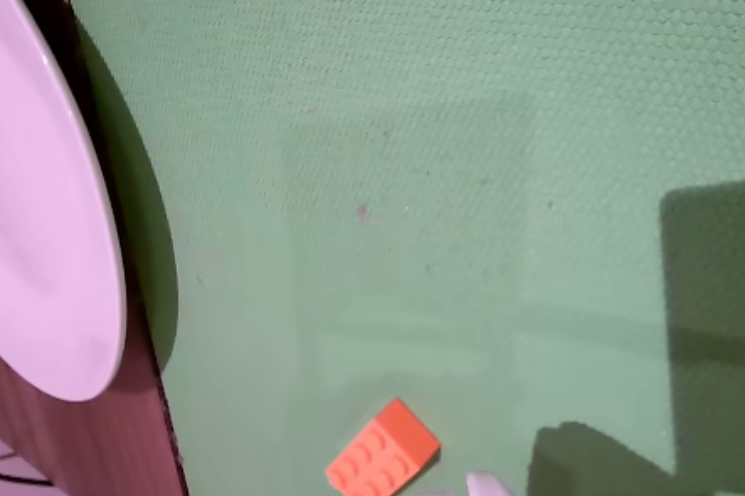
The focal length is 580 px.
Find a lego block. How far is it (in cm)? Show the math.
Location: (382, 456)
Opposite edges: (357, 435), (406, 484)
Apparent span = sqrt((406 - 357)^2 + (484 - 435)^2) = 69 px
Real span ≈ 1.8 cm
Depth = focal length * real span / apparent span = 580 * 1.8 / 69 = 15.1 cm
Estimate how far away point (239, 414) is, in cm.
20.9
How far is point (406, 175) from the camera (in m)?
0.128
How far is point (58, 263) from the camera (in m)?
0.244
